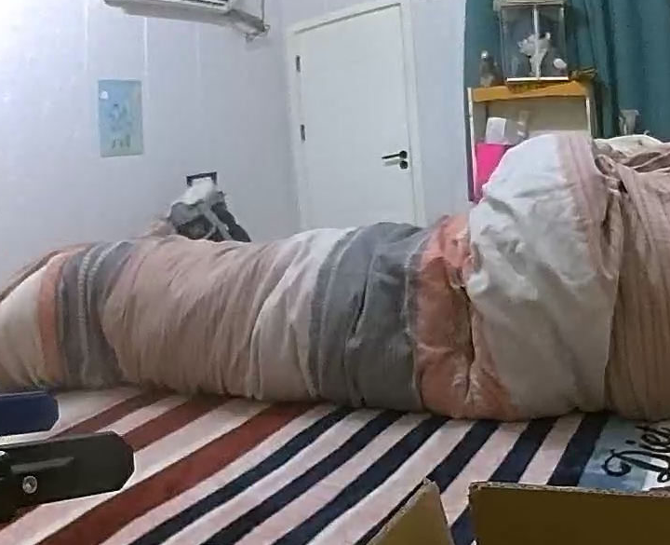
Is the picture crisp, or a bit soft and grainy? A bit soft and grainy
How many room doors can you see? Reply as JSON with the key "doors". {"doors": 1}
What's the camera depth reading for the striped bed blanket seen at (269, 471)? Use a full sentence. From the look of it, the striped bed blanket seen at (269, 471) is 0.65 m from the camera.
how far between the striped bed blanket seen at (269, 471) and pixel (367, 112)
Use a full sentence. The direct distance between the striped bed blanket seen at (269, 471) and pixel (367, 112) works out to 3.21 m.
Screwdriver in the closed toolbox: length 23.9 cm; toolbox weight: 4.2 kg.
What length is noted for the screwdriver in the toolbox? The screwdriver's noted length is 23.9 cm.
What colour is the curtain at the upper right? The curtain is teal.
